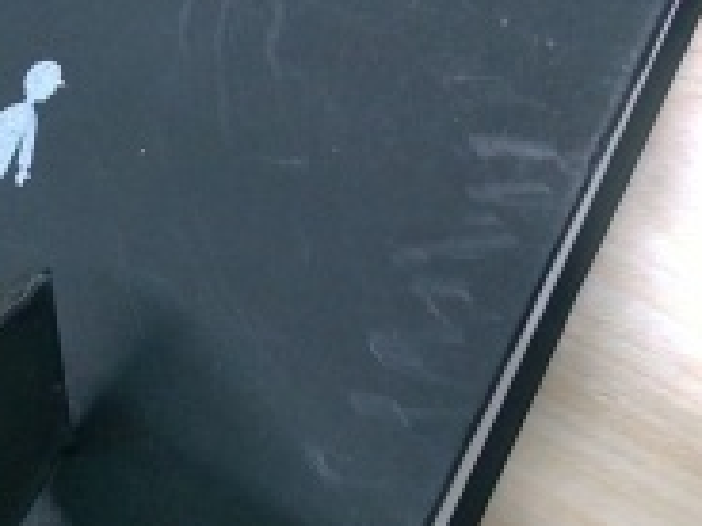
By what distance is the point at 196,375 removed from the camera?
0.092 metres

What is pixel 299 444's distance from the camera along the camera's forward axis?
88 mm

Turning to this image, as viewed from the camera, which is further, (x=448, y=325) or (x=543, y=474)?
(x=543, y=474)

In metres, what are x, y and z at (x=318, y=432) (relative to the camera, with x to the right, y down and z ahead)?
(-0.003, 0.018, 0.087)

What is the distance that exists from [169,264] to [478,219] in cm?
3.6

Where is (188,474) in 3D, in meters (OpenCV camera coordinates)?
(-0.017, 0.022, 0.089)

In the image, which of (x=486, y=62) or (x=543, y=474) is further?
(x=543, y=474)

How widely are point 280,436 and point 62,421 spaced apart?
0.023 meters

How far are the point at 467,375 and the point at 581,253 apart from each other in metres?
0.047

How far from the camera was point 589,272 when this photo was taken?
0.416 feet

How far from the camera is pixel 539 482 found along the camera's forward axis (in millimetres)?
119

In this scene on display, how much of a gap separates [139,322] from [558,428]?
0.063 m

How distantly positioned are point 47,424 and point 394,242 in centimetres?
4.1

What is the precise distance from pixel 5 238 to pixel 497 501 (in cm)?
7.5

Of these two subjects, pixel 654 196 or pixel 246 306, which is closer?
pixel 246 306

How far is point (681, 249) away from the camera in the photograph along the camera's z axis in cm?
12.5

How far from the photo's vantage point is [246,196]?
0.097 meters

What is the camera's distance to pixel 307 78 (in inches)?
3.91

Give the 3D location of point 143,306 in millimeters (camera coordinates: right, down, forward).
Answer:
(-24, 5, 95)

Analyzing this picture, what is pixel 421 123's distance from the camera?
0.312ft

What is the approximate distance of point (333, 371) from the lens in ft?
0.292
